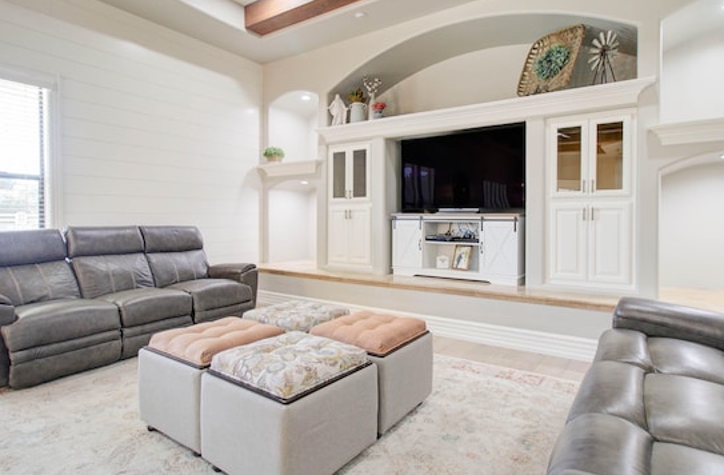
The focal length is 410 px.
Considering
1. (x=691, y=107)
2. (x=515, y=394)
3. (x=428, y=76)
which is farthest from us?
(x=428, y=76)

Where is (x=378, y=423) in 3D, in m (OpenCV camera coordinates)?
(0.08, 0.93, 2.04)

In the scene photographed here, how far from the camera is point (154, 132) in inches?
182

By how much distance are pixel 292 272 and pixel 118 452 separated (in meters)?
3.12

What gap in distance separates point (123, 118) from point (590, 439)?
15.8 ft

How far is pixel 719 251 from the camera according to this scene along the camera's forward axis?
3.77 metres

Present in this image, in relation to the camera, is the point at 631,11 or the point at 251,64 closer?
the point at 631,11

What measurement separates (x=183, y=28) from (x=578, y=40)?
412 centimetres

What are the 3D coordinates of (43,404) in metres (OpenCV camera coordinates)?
(-1.86, 0.98, 2.51)

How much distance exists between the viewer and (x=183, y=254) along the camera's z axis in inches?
172

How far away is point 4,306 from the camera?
272 centimetres

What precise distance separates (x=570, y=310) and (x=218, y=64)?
16.0 feet

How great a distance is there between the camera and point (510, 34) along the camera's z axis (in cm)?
408

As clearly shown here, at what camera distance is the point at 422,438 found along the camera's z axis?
205cm

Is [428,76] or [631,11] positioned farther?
[428,76]

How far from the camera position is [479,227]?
415 cm

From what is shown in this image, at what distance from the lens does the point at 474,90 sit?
14.8 feet

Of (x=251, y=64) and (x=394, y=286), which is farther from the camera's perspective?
(x=251, y=64)

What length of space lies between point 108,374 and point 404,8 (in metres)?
4.07

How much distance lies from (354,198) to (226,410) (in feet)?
11.2

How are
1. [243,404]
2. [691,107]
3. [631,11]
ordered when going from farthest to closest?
[691,107] > [631,11] > [243,404]

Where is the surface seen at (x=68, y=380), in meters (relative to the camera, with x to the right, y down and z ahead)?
(-1.96, 0.96, 2.87)

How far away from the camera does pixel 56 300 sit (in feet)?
10.4
